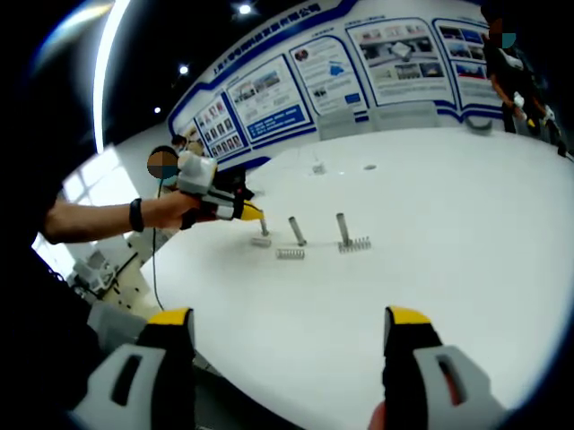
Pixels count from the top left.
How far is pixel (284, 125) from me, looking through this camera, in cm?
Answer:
236.5 cm
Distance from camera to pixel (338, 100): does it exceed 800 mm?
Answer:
yep
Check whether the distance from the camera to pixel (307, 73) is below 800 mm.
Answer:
nope
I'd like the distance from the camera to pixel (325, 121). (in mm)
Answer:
1873 mm
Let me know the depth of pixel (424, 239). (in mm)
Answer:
232 mm
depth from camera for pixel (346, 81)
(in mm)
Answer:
1594 mm
